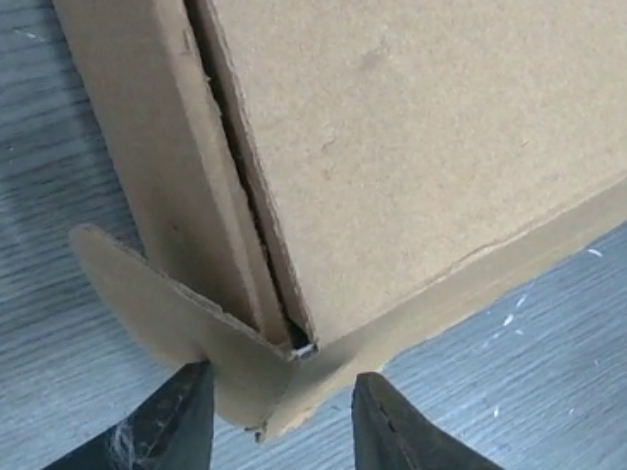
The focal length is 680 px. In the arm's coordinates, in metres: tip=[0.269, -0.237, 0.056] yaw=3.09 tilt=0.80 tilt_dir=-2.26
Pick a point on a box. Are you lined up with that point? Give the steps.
Box: pixel (379, 97)
Where the gripper would land, going straight down: (276, 374)
Gap right in the image: about 0.006 m
Gap up in the image: about 0.058 m
Image right, in the arm's axes = (cos(yaw), sin(yaw)) = (cos(3.09), sin(3.09)) = (-0.999, 0.052)
Image up, in the arm's axes = (-sin(yaw), cos(yaw)) = (-0.052, -0.999)
Move = gap right * image right + gap up * image up = 0.006 * (-0.999, 0.052) + 0.058 * (-0.052, -0.999) = (-0.009, -0.058) m
Goal = tip + move = (0.269, -0.237) + (-0.009, -0.058) = (0.260, -0.295) m
Distance to move = sqrt((-0.009)^2 + (-0.058)^2) = 0.059 m
Lined up (within 0.02 m)? 0.059 >= 0.02, so no
